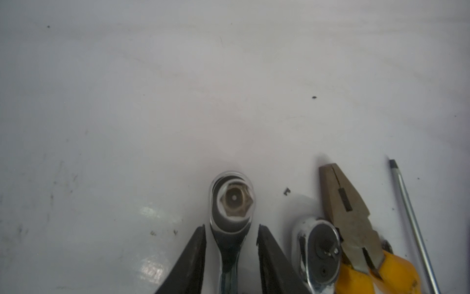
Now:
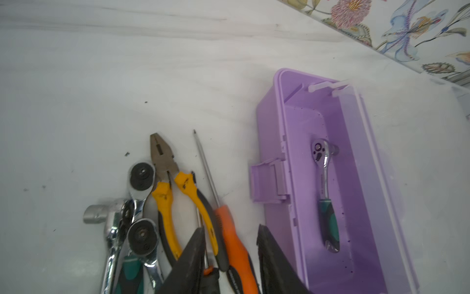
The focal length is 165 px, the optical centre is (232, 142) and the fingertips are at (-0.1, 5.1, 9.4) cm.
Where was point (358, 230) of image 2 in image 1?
out of view
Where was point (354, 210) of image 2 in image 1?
out of view
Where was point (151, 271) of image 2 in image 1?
out of view
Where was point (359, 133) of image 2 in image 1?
out of view
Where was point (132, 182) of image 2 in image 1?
[310, 262]
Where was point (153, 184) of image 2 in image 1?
[338, 269]
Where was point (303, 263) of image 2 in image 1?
out of view
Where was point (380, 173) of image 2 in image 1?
out of view
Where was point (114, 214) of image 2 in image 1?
out of view
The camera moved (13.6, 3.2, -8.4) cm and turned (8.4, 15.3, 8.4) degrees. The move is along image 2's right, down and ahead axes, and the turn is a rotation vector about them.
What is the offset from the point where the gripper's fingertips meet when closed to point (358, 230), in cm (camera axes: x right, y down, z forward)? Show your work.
In image 1: out of view, so can't triangulate
Depth by eye ≈ 24.0 cm
Right of the camera ≈ 18.3 cm
Down from the camera ≈ 11.9 cm
Offset = (right, down, depth) - fingertips = (18.3, 11.9, 24.0) - (-0.1, 5.1, 9.4) = (18.4, 6.8, 14.6) cm
Between the fingers? no
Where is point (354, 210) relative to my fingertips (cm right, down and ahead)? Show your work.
In image 1: out of view, so can't triangulate
Depth by eye ≈ 24.9 cm
Right of the camera ≈ 18.4 cm
Down from the camera ≈ 9.5 cm
Offset = (right, down, depth) - fingertips = (18.4, 9.5, 24.9) - (-0.1, 5.1, 9.4) = (18.5, 4.4, 15.5) cm
Between the fingers? no
